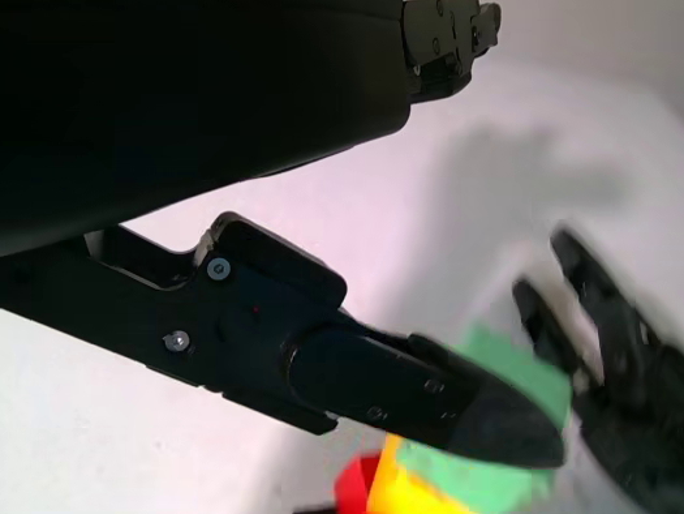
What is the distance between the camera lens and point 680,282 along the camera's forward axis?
0.500 meters

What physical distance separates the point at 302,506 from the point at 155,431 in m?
0.091

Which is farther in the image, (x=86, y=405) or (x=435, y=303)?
(x=435, y=303)

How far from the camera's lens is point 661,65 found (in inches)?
25.53

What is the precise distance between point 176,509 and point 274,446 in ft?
0.192

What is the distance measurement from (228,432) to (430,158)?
0.315 meters

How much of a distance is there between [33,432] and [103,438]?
0.034 metres

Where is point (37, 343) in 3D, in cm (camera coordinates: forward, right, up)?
(30.1, -17.5, -4.9)

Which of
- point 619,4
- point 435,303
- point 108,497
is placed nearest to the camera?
point 108,497

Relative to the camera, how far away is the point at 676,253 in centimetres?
52.7

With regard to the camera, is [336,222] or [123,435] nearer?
[123,435]

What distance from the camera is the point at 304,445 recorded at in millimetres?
304

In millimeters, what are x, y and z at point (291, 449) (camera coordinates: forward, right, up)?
(300, -29, -111)

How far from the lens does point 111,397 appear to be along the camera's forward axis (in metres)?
0.293

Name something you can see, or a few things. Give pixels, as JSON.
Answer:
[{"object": "green block", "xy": [534, 375]}]

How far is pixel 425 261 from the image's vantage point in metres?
0.415

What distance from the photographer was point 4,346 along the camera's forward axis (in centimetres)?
29.6

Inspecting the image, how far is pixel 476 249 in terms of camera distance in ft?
1.434
